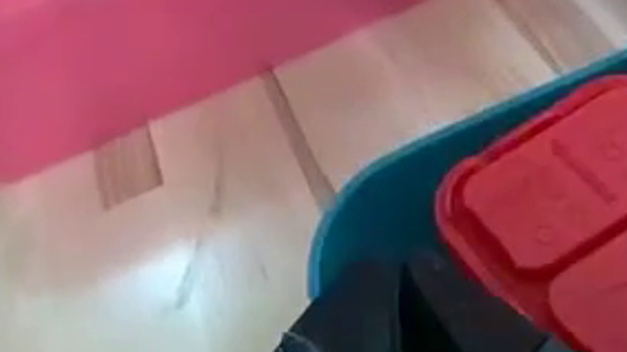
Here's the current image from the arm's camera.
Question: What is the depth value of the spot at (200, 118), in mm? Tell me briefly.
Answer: Roughly 259 mm from the viewpoint.

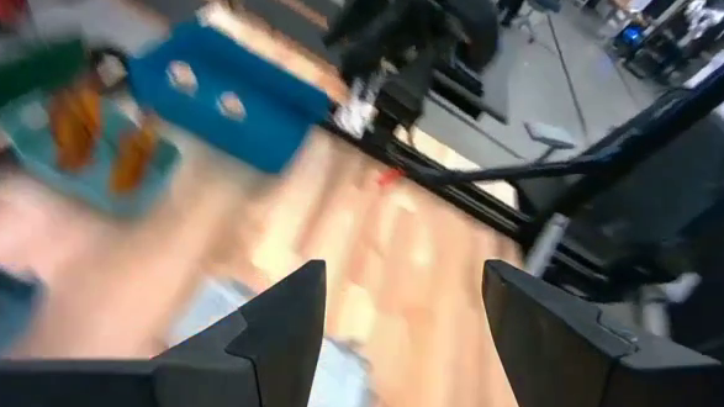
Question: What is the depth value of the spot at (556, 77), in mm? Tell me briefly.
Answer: Roughly 4825 mm from the viewpoint.

